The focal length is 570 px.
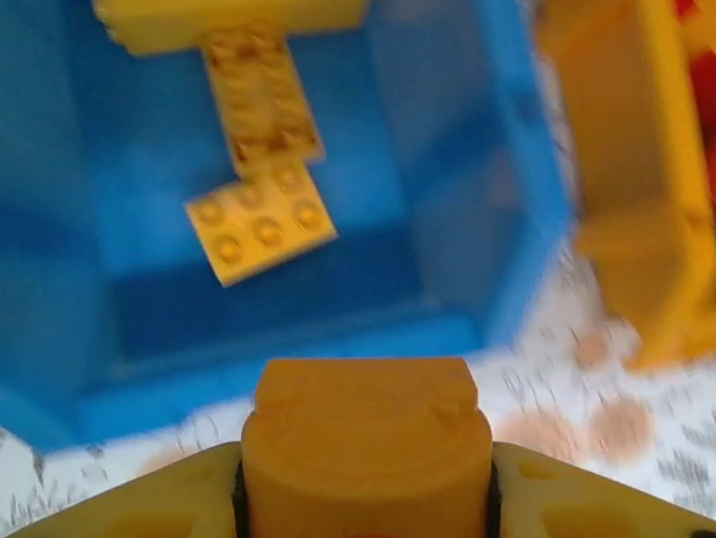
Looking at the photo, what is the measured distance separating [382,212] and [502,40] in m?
0.113

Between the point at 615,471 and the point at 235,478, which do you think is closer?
the point at 235,478

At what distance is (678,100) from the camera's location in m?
0.181

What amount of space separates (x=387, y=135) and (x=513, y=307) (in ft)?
0.363

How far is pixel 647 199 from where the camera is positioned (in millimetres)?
198

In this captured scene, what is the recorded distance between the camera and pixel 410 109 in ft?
0.692

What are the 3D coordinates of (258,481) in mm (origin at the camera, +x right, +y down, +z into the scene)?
(-12, 25, 67)

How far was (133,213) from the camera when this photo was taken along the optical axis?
0.230 metres

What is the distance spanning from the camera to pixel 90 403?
0.568 feet

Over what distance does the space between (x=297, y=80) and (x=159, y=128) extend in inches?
2.44

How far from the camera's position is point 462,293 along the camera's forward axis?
0.653 feet

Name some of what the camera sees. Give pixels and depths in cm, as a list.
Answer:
- blue bin (27,277): 15.7 cm
- yellow-orange brick (365,440): 7.0 cm

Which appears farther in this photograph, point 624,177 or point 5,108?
point 624,177

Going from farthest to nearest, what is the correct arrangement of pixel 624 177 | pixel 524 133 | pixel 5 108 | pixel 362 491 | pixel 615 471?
1. pixel 615 471
2. pixel 624 177
3. pixel 5 108
4. pixel 524 133
5. pixel 362 491

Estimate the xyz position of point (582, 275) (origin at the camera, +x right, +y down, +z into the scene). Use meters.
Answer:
(0.100, 0.003, 0.256)

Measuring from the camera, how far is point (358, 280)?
0.240 meters

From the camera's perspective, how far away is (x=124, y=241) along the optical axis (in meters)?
0.229

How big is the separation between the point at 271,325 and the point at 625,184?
148 millimetres
